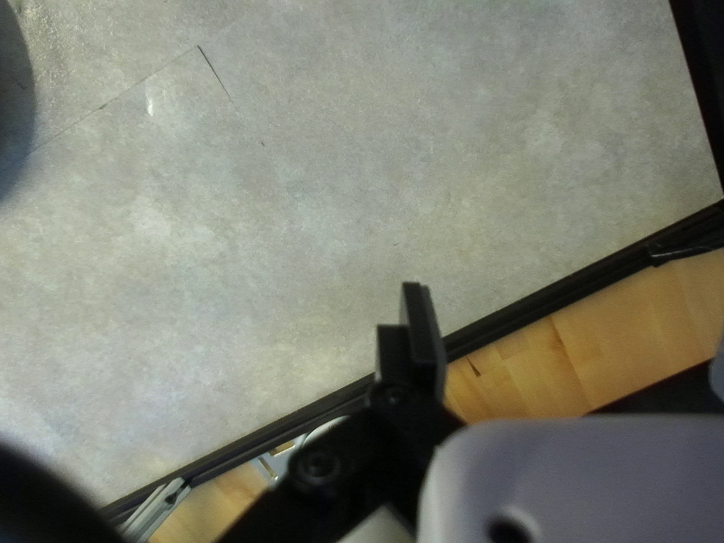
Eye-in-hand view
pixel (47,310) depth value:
43.2 centimeters
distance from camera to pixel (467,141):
40.7 centimeters
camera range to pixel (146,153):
39.0 centimeters
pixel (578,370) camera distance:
50.5 centimeters
